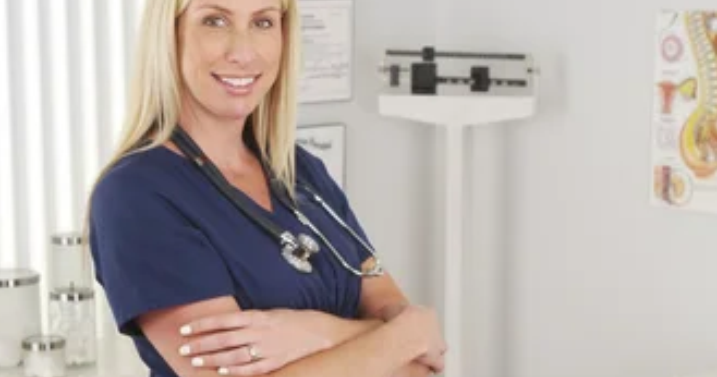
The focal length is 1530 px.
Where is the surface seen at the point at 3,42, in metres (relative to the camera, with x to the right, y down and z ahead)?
(-0.81, -0.34, 3.48)

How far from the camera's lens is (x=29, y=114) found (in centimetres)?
355

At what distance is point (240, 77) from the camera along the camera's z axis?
1.95 meters

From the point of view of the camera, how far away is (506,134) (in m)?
4.27

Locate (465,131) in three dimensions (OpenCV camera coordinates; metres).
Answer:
(0.29, -0.15, 4.12)

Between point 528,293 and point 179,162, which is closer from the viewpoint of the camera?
point 179,162

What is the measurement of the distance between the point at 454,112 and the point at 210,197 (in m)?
2.08

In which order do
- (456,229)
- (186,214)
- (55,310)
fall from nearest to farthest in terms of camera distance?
1. (186,214)
2. (55,310)
3. (456,229)

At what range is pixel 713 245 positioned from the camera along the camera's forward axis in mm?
3772

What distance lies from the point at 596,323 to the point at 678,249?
36 cm

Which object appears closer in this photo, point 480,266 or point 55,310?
point 55,310

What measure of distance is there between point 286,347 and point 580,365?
2358 mm

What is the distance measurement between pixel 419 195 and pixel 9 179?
4.44 ft

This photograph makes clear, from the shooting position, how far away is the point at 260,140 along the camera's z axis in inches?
82.8

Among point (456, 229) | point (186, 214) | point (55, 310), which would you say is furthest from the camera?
point (456, 229)

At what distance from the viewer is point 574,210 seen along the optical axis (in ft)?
13.5

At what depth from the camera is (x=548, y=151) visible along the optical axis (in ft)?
13.7

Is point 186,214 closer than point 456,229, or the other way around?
point 186,214

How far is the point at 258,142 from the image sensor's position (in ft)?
6.90

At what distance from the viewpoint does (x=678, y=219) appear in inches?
152

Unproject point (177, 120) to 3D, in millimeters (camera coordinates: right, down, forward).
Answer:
(-233, -87, 1964)

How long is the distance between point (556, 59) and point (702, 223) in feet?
2.04

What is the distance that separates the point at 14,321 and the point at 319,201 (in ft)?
4.56
